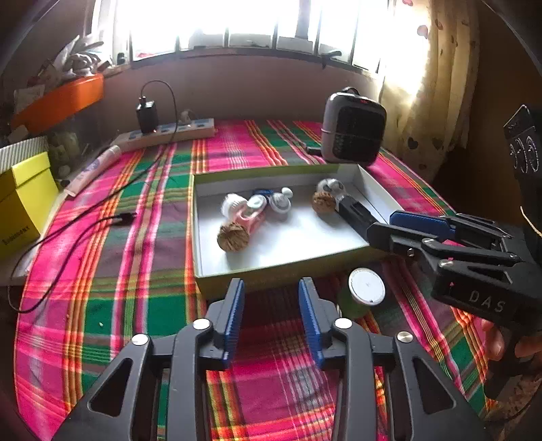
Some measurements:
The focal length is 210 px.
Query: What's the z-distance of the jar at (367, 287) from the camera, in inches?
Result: 5.9 in
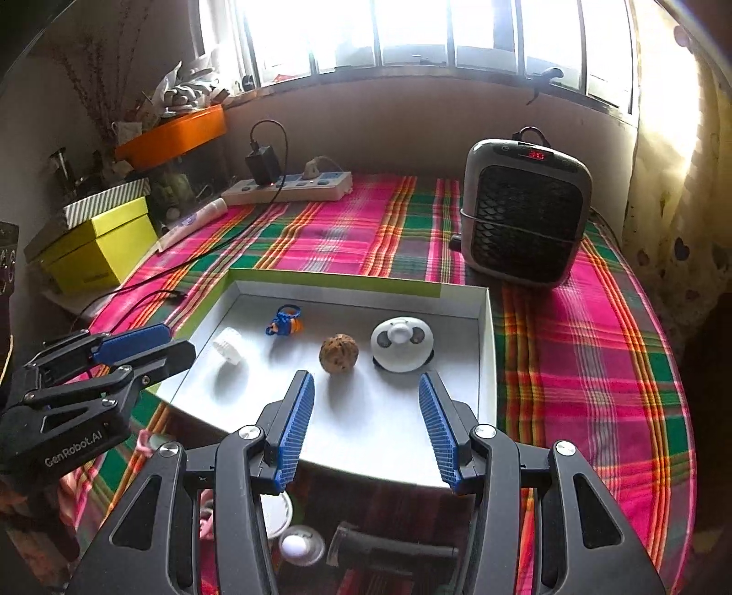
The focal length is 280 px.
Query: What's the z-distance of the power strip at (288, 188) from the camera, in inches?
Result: 17.1 in
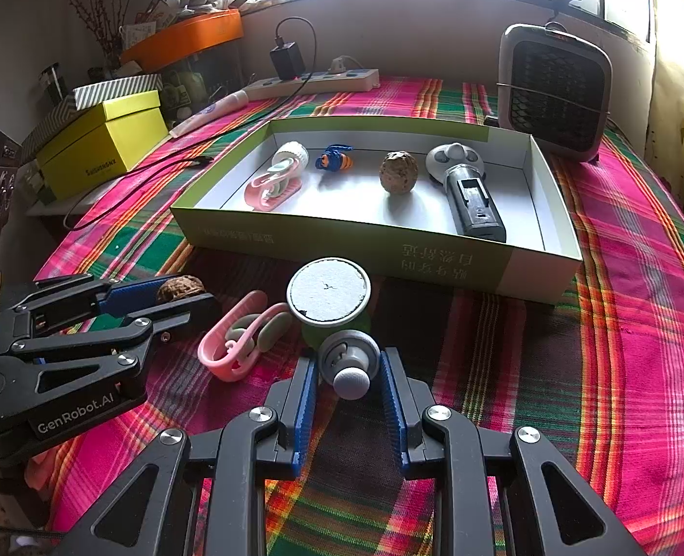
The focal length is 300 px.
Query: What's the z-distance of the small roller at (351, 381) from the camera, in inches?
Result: 3.9 in
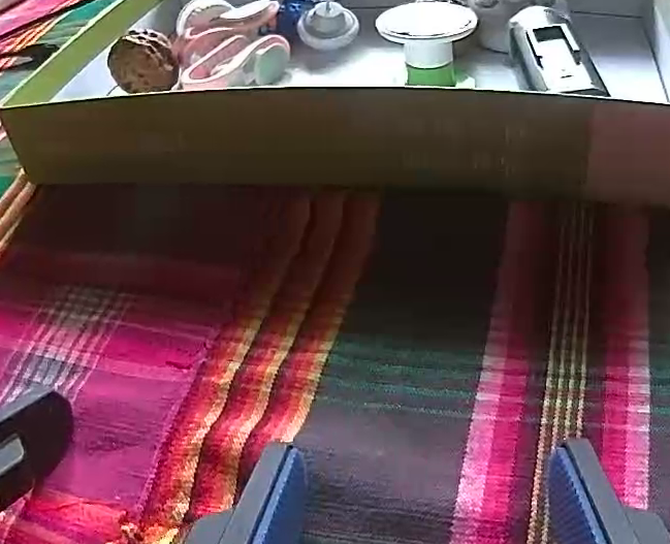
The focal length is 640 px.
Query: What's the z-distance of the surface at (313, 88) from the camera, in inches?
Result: 6.7 in
